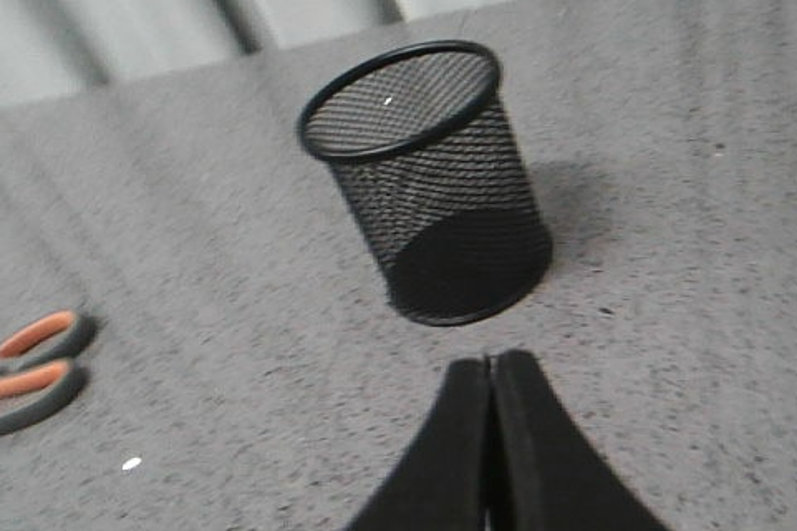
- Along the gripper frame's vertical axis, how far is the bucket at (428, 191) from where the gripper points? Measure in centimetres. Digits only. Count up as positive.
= -4.0
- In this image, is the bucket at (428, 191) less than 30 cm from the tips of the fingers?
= yes
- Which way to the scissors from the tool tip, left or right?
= left
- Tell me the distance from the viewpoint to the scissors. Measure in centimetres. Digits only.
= 40.9
